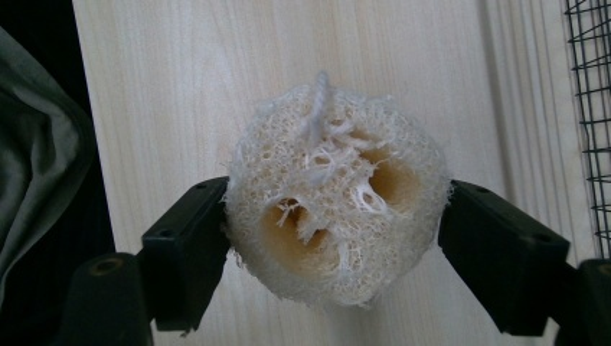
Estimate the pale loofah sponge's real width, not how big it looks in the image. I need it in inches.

2.0 inches.

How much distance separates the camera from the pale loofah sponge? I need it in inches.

2.8 inches.

